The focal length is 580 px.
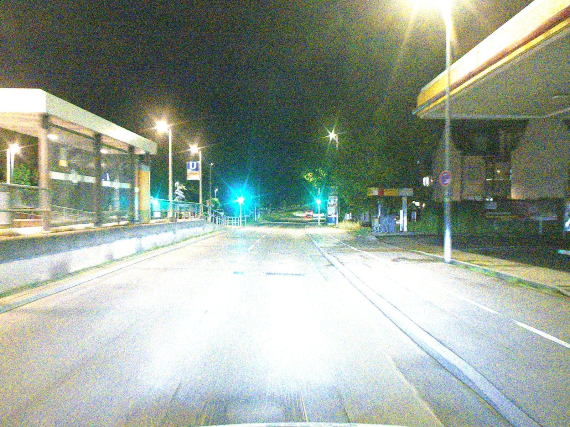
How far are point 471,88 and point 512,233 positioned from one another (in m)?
16.6

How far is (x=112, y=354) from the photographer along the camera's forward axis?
6187mm

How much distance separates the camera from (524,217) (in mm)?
31173

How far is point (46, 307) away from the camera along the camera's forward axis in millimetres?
9080

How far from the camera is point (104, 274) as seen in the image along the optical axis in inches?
527

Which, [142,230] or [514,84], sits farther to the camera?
[142,230]

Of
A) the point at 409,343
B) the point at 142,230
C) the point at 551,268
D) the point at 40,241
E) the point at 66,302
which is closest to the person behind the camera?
the point at 409,343

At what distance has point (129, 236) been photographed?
1737 cm

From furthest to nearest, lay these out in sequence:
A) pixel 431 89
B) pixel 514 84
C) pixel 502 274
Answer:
1. pixel 431 89
2. pixel 514 84
3. pixel 502 274

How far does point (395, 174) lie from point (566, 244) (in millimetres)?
11577

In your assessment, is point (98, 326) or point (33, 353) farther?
point (98, 326)

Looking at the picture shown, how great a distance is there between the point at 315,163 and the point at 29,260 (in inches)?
2726

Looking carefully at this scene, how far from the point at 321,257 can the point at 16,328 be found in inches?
539

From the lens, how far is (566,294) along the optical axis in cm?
987

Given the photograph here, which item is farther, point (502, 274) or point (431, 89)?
point (431, 89)

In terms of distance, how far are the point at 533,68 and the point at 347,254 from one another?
8224mm

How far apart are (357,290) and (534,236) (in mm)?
21747

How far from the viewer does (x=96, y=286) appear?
11706 millimetres

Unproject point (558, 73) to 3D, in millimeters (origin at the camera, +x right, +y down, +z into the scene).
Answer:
(7291, -3565, 15386)

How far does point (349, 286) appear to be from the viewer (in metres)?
12.5

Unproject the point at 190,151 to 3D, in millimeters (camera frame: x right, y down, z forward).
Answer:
(-11658, -7223, 70434)

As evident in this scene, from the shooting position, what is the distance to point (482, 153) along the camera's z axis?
55.7 m

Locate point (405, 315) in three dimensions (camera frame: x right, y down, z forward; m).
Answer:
(1.74, 1.41, 8.35)
